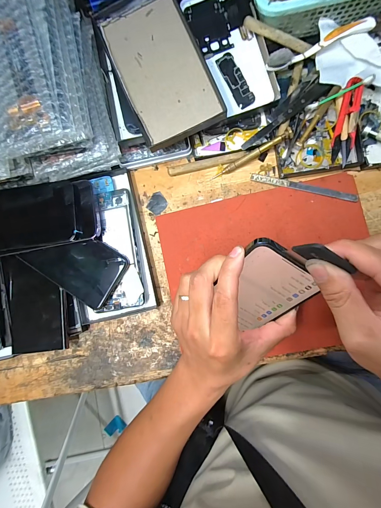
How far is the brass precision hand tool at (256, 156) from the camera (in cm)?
32.3
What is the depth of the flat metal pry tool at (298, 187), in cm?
32.1
